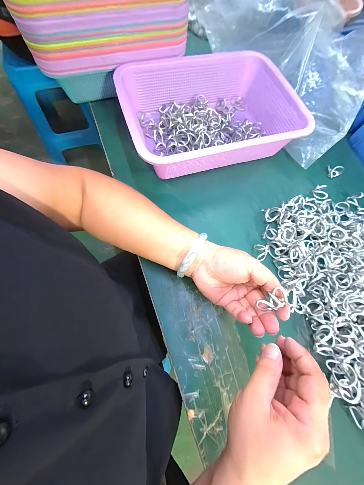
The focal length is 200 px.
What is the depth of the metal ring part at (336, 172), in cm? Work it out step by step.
Opposite edges: (327, 169), (344, 169)
Real size ≈ 3.4 cm
Size in the image = 344 − 327 = 17 px
Depth = focal length × real size ÷ size in the image = 200 × 3.4 ÷ 17 = 40.0 cm
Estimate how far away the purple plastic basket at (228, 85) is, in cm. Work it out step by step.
Opposite edges: (127, 127), (294, 90)
Real size ≈ 31.6 cm
Size in the image = √((294 − 127)² + (127 − 90)²) = 171 px
Depth = focal length × real size ÷ size in the image = 200 × 31.6 ÷ 171 = 37.0 cm
